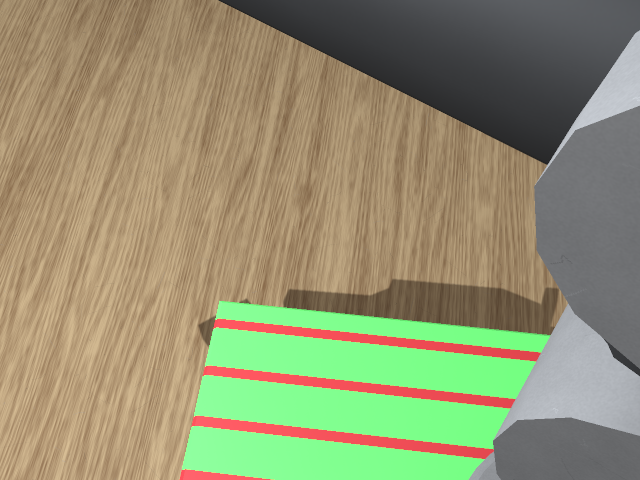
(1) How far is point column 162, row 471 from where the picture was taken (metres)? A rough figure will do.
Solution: approximately 1.2 meters
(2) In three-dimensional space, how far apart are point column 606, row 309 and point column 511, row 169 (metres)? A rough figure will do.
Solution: approximately 1.3 meters
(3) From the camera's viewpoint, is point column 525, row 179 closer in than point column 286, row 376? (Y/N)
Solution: N
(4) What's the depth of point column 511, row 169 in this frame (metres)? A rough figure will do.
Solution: approximately 1.4 meters
